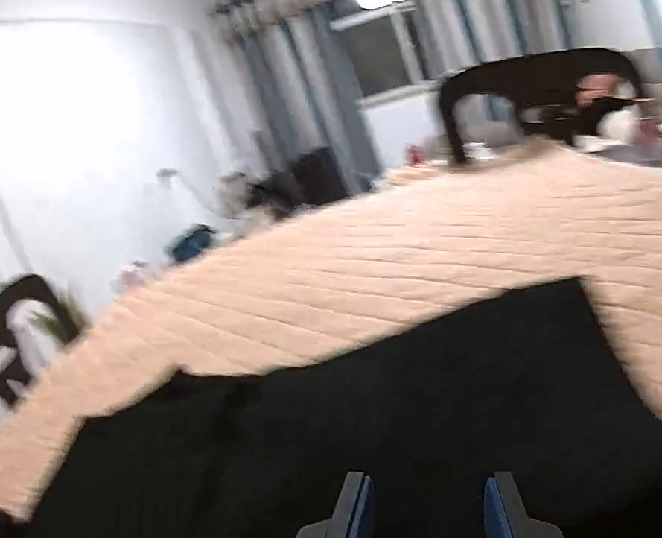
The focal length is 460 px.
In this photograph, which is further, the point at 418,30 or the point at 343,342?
the point at 418,30

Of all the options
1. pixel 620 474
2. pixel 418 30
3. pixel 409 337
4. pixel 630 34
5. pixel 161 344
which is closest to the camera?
pixel 620 474

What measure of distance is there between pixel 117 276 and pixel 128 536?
2.300 metres

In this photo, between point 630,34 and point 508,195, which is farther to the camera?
point 630,34

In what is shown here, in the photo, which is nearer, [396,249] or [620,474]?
[620,474]

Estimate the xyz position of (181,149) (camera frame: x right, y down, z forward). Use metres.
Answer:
(-1.124, -0.915, 3.219)

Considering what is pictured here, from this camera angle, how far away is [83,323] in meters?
1.908

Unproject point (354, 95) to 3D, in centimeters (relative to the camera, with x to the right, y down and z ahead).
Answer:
(16.4, -170.4, 428.1)

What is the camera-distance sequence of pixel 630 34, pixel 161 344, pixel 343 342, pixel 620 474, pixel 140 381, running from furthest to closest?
pixel 630 34, pixel 161 344, pixel 140 381, pixel 343 342, pixel 620 474

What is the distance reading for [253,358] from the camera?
37.2cm

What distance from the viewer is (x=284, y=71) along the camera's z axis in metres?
4.295

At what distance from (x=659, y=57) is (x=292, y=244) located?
2.898m

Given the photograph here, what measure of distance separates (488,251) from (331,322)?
0.492 feet

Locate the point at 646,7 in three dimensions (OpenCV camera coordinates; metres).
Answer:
(1.981, -2.007, 2.274)

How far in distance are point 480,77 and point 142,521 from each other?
0.794m

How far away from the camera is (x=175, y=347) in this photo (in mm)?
480

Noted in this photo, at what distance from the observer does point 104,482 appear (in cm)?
26.1

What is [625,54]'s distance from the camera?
0.645 meters

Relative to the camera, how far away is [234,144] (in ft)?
13.546

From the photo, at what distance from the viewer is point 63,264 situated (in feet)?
6.298

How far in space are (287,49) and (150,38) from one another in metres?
1.534

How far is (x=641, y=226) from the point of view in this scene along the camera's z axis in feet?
1.080

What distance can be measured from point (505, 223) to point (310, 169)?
153.44 inches
